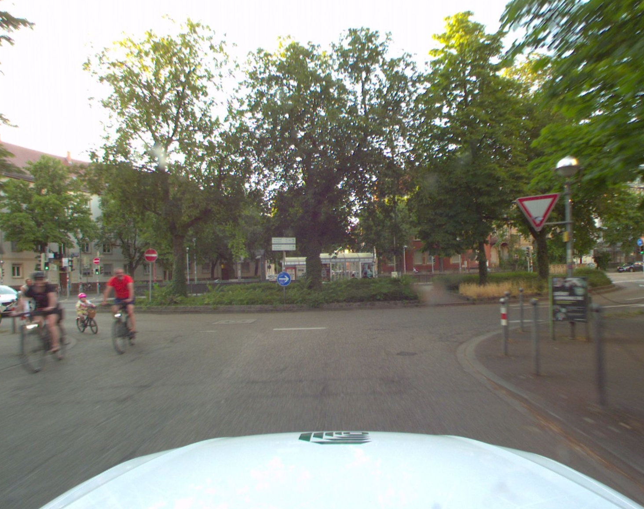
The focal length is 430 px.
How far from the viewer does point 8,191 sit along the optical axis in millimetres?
12420

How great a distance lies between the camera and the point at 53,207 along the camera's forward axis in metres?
43.6

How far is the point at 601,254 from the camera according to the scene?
219 feet

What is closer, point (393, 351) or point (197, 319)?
point (393, 351)

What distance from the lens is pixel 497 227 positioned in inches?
1018

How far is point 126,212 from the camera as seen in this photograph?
21174mm

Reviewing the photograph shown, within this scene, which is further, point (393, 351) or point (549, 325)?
point (549, 325)

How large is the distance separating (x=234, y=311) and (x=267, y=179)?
20.4 feet

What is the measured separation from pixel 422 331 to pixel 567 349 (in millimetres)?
3451

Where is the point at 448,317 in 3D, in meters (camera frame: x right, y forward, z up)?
(3.79, 12.73, -1.90)

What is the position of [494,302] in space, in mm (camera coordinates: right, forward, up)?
(7392, 18144, -2036)

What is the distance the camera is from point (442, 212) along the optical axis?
2029 cm

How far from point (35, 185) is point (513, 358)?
53.1 m

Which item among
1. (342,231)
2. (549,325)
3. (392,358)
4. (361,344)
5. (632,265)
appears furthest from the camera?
(632,265)

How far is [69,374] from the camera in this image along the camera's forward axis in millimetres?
6863

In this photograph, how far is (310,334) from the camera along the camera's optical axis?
10157mm

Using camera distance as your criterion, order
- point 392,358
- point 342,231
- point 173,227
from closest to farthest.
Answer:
1. point 392,358
2. point 173,227
3. point 342,231

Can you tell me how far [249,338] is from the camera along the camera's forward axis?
9772mm

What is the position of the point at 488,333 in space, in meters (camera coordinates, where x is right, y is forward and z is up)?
(3.80, 9.60, -1.78)

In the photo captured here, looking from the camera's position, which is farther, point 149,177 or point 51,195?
point 51,195

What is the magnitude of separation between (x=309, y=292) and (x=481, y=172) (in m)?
9.44

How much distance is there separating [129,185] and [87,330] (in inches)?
404

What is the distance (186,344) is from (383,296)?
10304 mm
